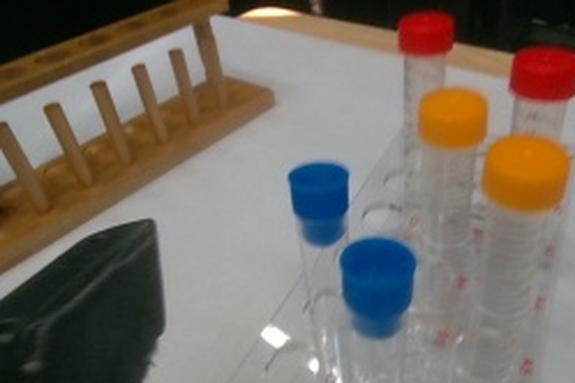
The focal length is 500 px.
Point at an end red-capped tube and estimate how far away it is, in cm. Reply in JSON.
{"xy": [426, 28], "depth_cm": 18.4}
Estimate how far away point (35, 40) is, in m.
1.107
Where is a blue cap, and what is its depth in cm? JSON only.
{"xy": [377, 257], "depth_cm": 11.0}
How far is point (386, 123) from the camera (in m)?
0.385
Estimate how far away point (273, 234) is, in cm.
29.6
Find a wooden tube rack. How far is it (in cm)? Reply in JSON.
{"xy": [5, 222], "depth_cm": 30.3}
